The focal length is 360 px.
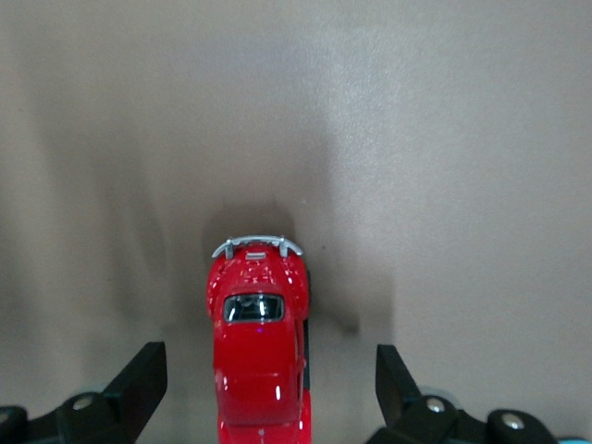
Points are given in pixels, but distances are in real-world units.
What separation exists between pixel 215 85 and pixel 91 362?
0.15 metres

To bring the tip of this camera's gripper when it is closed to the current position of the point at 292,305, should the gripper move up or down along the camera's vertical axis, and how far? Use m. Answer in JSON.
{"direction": "up", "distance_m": 0.027}

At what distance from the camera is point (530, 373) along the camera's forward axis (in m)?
0.19

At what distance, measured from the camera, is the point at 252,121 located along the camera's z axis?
0.16 meters

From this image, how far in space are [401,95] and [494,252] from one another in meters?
0.09

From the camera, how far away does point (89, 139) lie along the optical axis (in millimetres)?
161

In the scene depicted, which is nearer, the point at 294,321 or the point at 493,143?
the point at 294,321

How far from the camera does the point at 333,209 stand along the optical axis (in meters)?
0.17

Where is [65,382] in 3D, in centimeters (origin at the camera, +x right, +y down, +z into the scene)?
(-12.1, 8.3, 18.4)

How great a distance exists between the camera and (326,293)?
17.7cm

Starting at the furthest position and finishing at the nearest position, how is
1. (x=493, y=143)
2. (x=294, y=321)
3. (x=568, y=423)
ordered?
1. (x=568, y=423)
2. (x=493, y=143)
3. (x=294, y=321)

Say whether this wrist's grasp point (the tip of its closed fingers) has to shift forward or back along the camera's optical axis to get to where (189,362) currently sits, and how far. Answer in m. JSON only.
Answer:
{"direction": "forward", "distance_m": 0.019}

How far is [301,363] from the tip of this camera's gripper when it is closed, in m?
0.02

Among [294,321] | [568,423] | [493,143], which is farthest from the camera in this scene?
[568,423]

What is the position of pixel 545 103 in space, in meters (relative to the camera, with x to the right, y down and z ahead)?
(0.112, -0.055, 0.161)

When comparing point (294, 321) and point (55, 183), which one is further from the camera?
point (55, 183)

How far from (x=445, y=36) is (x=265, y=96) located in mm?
83

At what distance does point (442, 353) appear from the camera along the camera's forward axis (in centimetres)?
18.4

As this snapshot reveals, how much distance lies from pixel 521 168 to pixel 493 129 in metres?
0.02

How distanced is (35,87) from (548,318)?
0.881ft

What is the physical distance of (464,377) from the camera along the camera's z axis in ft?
0.61

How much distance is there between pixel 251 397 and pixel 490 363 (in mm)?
130

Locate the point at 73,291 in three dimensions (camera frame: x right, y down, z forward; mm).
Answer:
(-111, 34, 175)

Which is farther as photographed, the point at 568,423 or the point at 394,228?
the point at 568,423

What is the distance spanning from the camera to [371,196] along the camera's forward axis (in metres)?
0.17

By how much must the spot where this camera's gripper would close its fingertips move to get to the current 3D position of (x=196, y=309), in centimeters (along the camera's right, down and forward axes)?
(-4.0, -1.7, 1.4)

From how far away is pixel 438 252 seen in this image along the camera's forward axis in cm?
17.4
